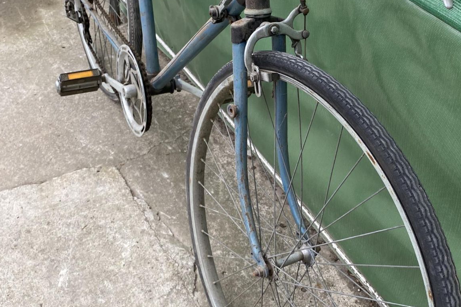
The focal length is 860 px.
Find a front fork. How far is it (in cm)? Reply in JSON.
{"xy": [244, 143], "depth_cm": 131.8}
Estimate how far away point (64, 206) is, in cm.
176.6
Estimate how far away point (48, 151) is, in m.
1.922
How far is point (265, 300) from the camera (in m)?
1.589
